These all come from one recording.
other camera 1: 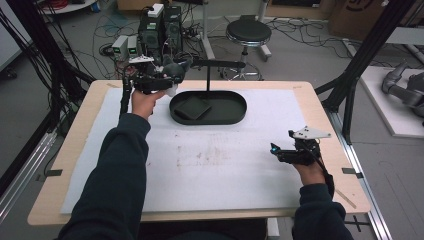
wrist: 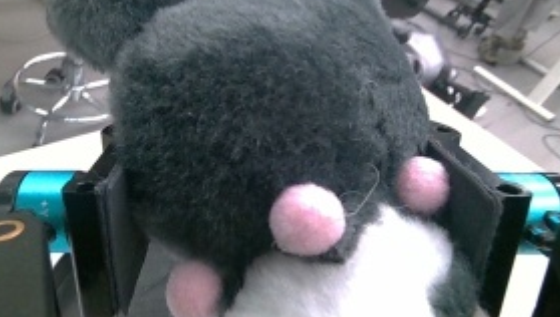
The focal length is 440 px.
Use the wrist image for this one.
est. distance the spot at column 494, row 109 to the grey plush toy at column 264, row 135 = 261 centimeters
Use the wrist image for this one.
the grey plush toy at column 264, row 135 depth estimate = 8 centimeters
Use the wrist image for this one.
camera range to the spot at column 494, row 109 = 241 centimeters
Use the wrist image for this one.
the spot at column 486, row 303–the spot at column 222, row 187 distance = 5 centimeters
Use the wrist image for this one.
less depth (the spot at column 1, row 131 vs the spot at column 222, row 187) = the spot at column 222, row 187
